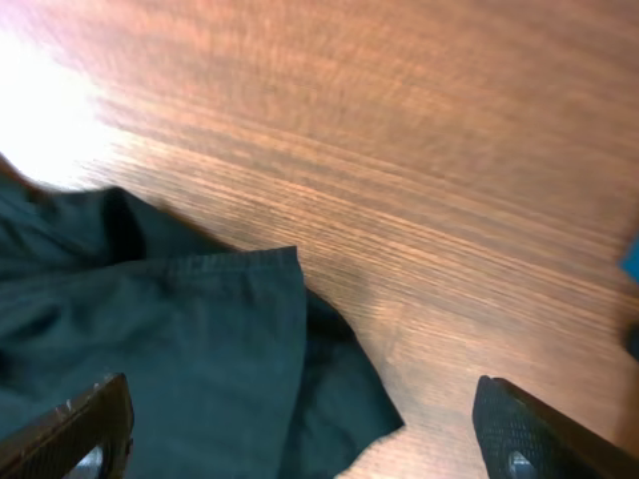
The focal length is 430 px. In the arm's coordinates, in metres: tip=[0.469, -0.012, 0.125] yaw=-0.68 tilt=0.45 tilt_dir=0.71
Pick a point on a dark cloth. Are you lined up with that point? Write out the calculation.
Dark cloth: at (60, 290)
Going straight down, the gripper lands at: (295, 325)
Error right in the image ≈ -0.091 m
Error up in the image ≈ 0.015 m
Image right, in the arm's axes = (cos(yaw), sin(yaw)) = (cos(-0.68), sin(-0.68)) = (0.778, -0.629)
Image up, in the arm's axes = (-sin(yaw), cos(yaw)) = (0.629, 0.778)
Move = error right * image right + error up * image up = -0.091 * (0.778, -0.629) + 0.015 * (0.629, 0.778) = (-0.061, 0.069) m
Target = tip + move = (0.469, -0.012) + (-0.061, 0.069) = (0.408, 0.057) m
Distance to move = sqrt((-0.061)^2 + 0.069^2) = 0.092 m
Lined up (within 0.02 m)? 0.092 >= 0.02, so no
